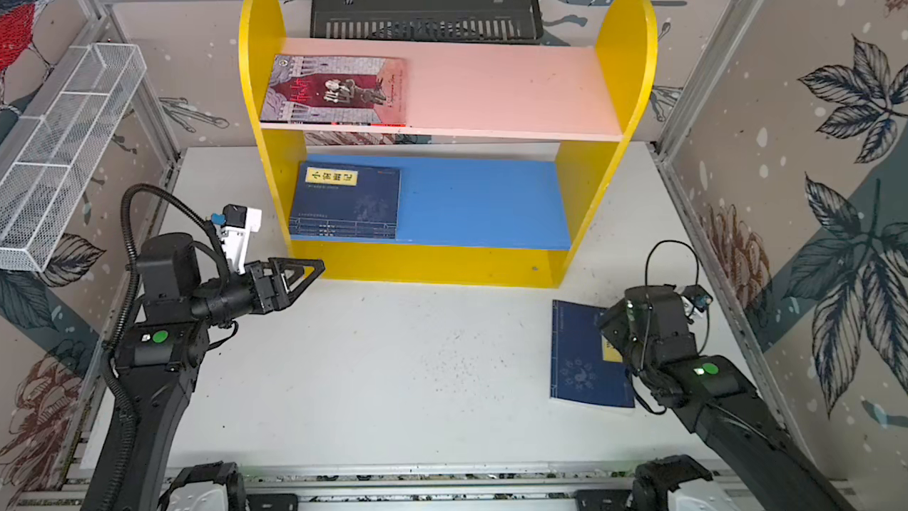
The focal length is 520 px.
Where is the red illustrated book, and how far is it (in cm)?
(303, 88), 73.3 cm
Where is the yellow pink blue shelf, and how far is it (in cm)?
(503, 150), 121.4 cm
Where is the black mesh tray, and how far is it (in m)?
(375, 15), 0.974 m
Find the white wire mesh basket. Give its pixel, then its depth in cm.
(30, 213), 72.2 cm
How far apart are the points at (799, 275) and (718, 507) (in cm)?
45.6
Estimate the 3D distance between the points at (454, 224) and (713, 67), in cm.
66.7
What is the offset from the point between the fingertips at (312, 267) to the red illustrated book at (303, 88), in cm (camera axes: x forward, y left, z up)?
-0.2, 1.3, 25.2
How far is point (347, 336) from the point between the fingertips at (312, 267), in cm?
24.9
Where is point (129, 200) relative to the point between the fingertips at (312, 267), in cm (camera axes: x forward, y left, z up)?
-14.5, 18.6, 9.7
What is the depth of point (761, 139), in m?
0.93
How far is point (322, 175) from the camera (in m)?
0.94
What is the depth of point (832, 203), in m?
0.78
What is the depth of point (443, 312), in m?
0.96
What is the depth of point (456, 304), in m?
0.97
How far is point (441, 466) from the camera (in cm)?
80.8
